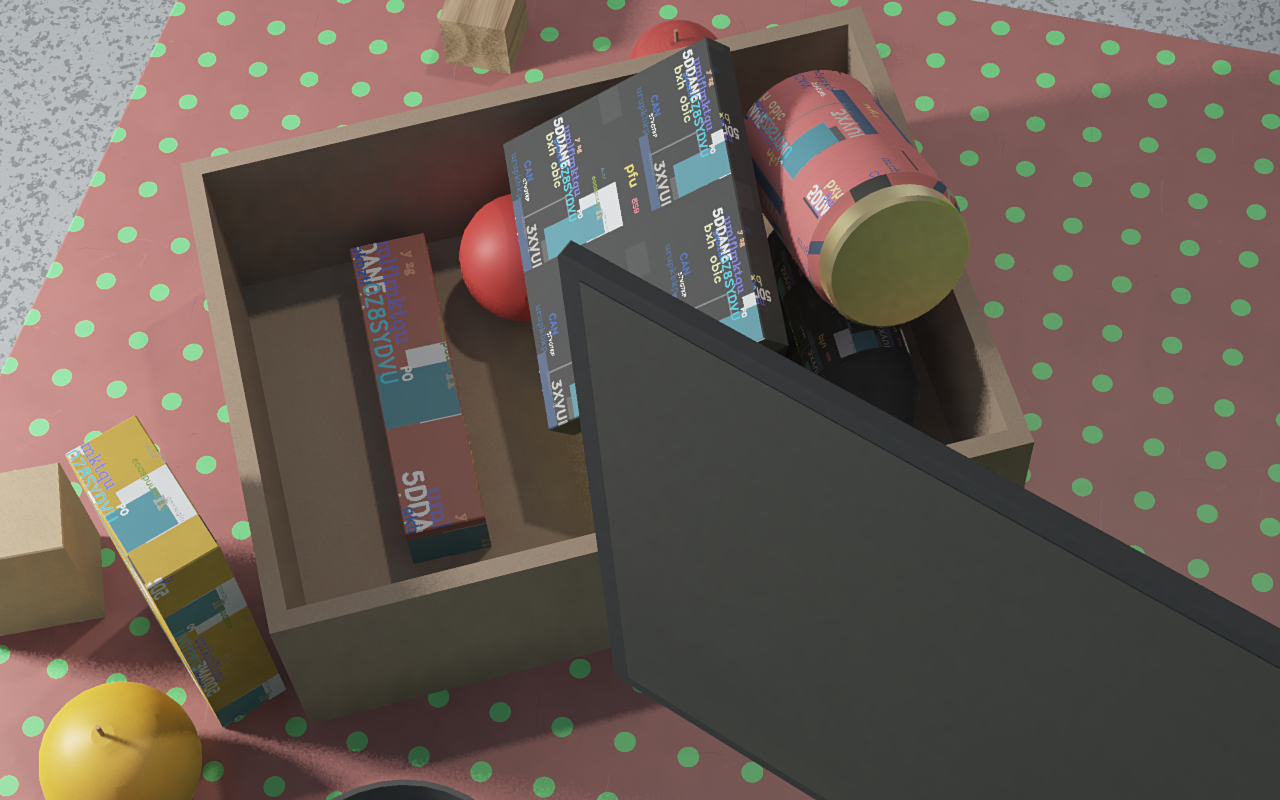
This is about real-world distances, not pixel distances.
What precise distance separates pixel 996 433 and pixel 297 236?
0.441 m

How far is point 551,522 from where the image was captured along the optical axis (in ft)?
4.189

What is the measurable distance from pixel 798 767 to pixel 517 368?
37.3 centimetres

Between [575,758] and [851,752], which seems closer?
[851,752]

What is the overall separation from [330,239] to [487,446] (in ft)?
0.534

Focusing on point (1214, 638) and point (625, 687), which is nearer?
point (1214, 638)

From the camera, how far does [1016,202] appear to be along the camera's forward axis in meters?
1.376

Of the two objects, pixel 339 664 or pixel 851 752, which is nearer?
pixel 851 752

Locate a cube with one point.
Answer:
(483, 32)

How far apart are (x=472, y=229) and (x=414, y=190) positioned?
0.051m

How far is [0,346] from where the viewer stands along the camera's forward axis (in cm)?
228.4

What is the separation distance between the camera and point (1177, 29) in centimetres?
242.1

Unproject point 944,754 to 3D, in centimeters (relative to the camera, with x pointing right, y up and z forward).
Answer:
(12.5, -14.5, 92.3)

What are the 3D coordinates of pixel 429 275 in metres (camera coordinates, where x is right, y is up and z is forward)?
(-0.123, 0.073, 1.319)

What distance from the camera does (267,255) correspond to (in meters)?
1.345

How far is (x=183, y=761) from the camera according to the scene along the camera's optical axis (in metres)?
1.158

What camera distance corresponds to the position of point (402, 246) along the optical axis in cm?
133.0

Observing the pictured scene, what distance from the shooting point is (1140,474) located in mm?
1279
